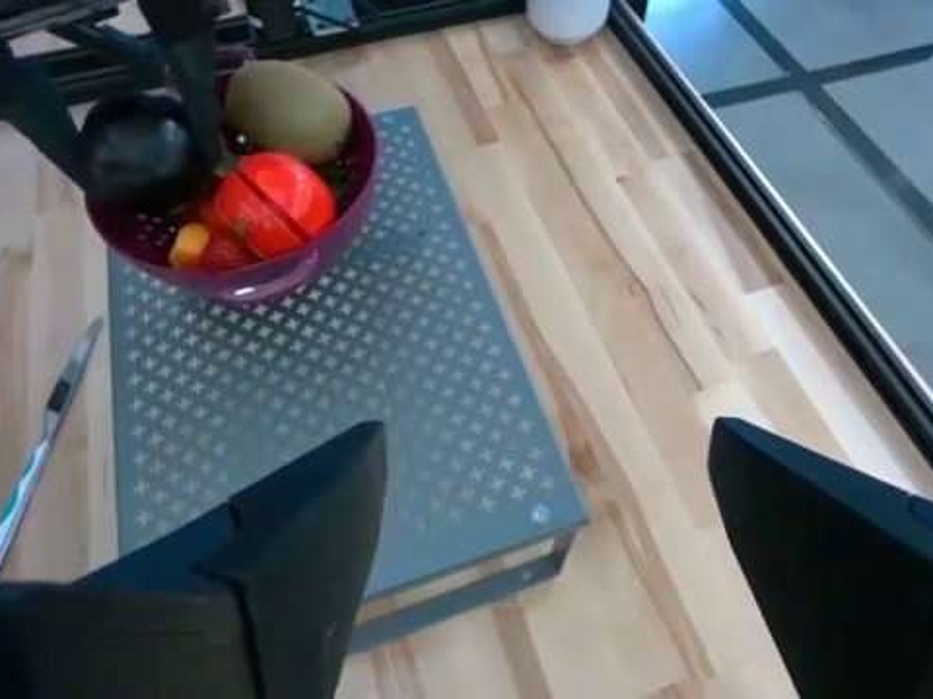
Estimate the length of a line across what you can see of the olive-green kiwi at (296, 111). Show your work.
Actual span ≈ 7.2 cm
Opposite edges: (228, 90), (351, 128)
Span in pixels = √((351 - 228)² + (128 - 90)²) = 129 px
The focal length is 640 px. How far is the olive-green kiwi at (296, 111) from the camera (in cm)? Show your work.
Distance from the camera = focal length × actual span / span in pixels = 640 × 7.2 / 129 = 35.7 cm
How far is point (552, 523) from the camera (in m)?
0.306
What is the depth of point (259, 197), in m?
0.299
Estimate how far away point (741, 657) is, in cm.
39.7
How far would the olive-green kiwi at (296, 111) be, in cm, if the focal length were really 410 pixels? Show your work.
Distance from the camera = focal length × actual span / span in pixels = 410 × 7.2 / 129 = 22.9 cm
